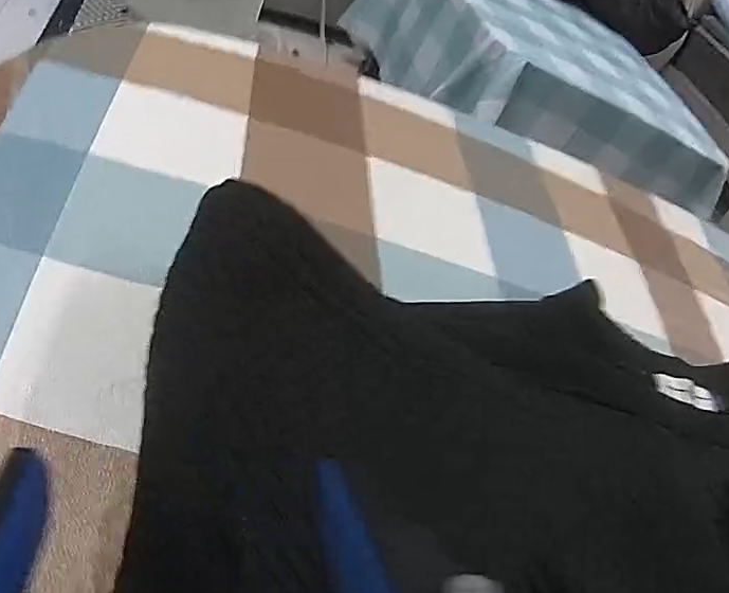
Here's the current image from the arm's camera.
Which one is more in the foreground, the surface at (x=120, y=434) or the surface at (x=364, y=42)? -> surface at (x=120, y=434)
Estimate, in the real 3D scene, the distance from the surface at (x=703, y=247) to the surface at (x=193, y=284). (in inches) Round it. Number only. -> 18
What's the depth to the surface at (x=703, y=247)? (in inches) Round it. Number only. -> 19
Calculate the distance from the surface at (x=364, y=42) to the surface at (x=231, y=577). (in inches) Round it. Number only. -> 54
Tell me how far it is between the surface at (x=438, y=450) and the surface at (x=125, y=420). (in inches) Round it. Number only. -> 4
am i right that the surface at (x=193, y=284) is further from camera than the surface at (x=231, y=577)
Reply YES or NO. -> YES.
